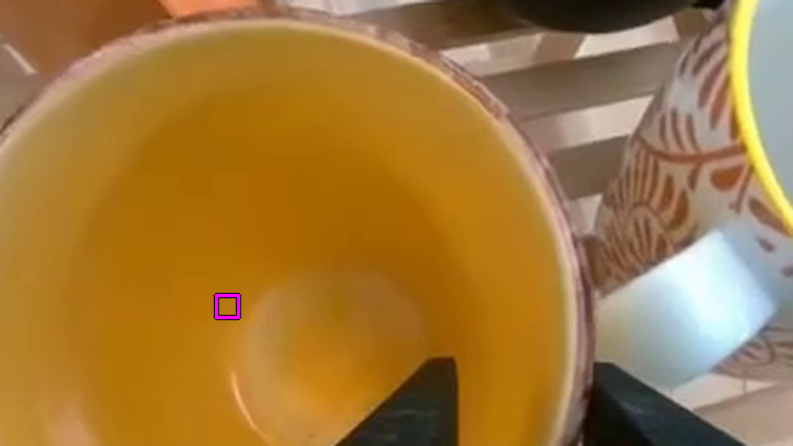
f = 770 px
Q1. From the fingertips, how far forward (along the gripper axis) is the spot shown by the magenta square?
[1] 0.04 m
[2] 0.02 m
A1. 1

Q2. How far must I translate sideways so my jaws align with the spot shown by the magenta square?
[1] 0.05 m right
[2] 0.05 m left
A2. 2

